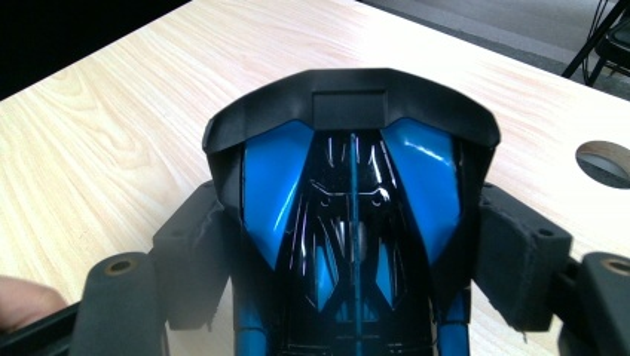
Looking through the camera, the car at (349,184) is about 0.073 meters away.
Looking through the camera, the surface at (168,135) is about 0.331 meters away.
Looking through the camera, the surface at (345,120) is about 0.071 meters away.
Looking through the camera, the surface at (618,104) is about 0.297 meters away.
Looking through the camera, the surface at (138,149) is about 0.325 meters away.
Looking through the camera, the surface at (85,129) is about 0.349 meters away.
